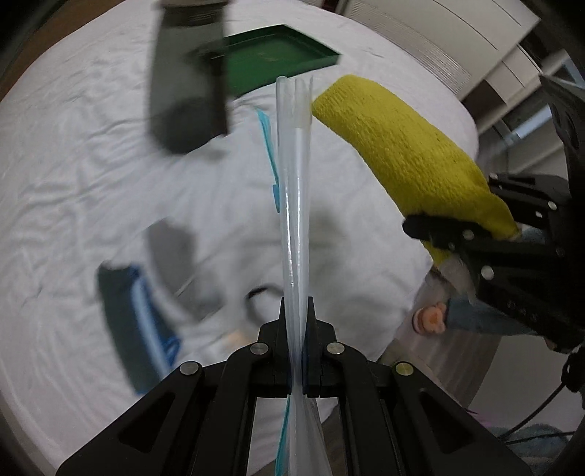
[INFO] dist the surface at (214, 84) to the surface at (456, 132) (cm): 59.5
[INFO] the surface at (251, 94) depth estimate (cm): 30.9
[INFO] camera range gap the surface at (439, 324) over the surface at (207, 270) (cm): 50.7
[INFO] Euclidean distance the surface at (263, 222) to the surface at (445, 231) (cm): 20.4
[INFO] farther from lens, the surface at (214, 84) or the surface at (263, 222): surface at (263, 222)
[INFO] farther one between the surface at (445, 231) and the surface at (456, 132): surface at (456, 132)
